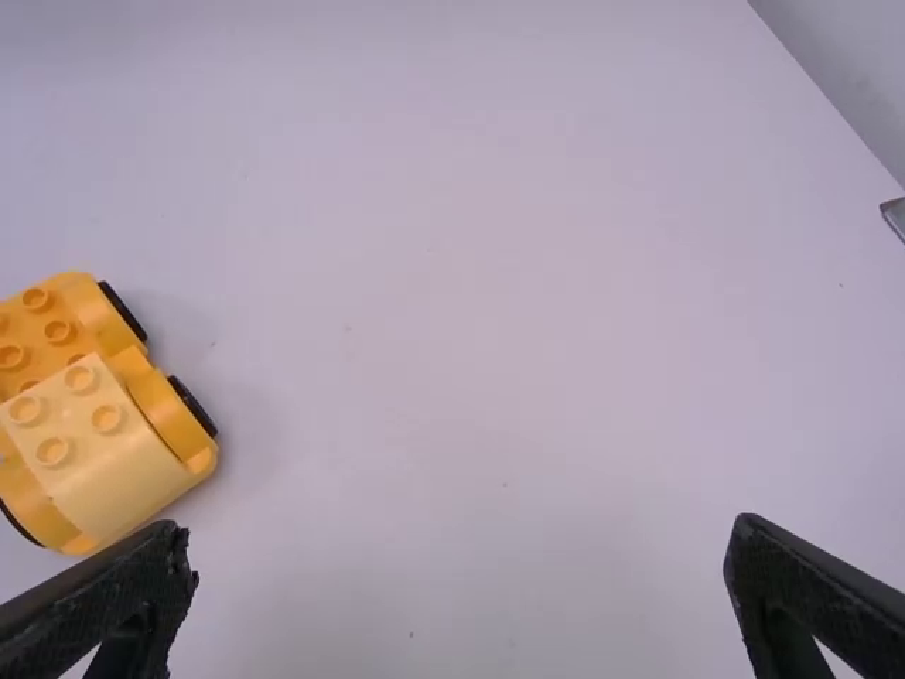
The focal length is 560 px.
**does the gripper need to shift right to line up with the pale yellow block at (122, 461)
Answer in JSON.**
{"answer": false}

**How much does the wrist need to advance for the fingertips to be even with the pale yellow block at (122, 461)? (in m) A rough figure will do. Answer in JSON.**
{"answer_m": 0.06}

